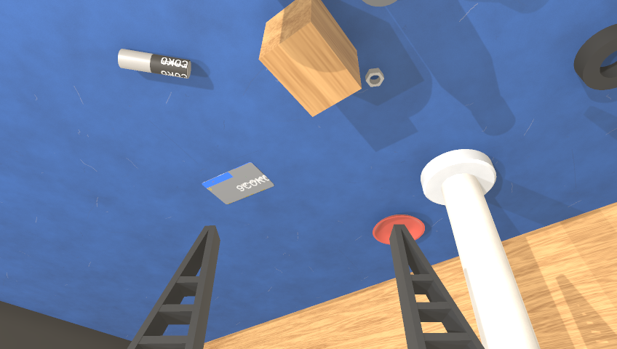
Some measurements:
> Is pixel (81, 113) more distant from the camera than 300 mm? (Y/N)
Y
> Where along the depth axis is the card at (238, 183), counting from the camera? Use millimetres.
That's 516 mm.
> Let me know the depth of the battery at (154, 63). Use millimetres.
Its depth is about 365 mm.
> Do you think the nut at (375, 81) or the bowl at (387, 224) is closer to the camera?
The nut is nearer the lens.
